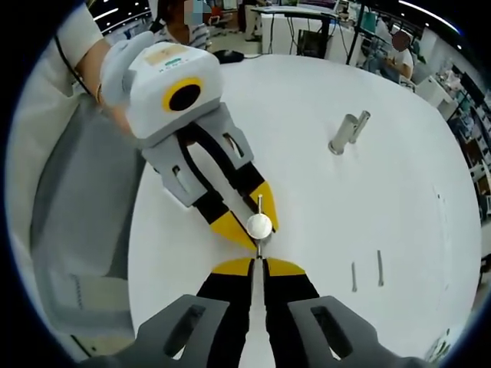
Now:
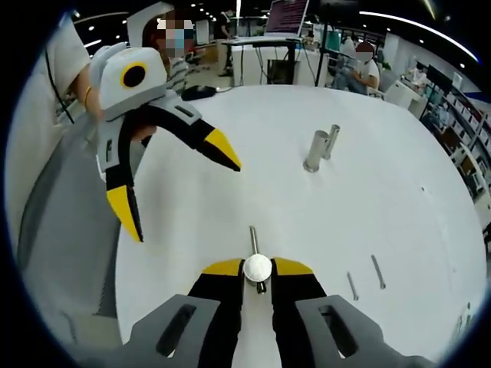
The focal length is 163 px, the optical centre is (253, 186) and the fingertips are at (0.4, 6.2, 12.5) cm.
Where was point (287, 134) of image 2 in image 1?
[315, 111]
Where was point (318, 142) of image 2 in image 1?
[347, 126]
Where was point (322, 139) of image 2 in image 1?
[351, 124]
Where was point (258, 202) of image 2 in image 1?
[277, 177]
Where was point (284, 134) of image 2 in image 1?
[312, 110]
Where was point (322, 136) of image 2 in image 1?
[352, 120]
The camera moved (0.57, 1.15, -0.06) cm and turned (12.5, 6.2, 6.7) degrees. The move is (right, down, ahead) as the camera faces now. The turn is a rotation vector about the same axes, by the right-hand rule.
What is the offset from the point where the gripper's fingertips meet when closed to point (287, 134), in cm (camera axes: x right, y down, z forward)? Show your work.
Match in image 1: (315, 111)
Lens distortion: too large to triangulate
Depth by eye ≈ 29.2 cm
Right of the camera ≈ 6.3 cm
Down from the camera ≈ -9.9 cm
From the fingertips = (right, down, depth) - fingertips = (6.3, -9.9, 29.2) - (0.4, 6.2, 12.5) = (5.9, -16.1, 16.7) cm
Would closing now pinch that exact spot? no
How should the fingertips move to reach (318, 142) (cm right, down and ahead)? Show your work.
Match in image 1: (347, 126)
Lens distortion: too large to triangulate
Depth by eye ≈ 19.5 cm
Right of the camera ≈ 8.5 cm
Down from the camera ≈ -5.8 cm
From the fingertips = (right, down, depth) - fingertips = (8.5, -5.8, 19.5) - (0.4, 6.2, 12.5) = (8.1, -12.0, 7.0) cm
Would closing now pinch that exact spot? no
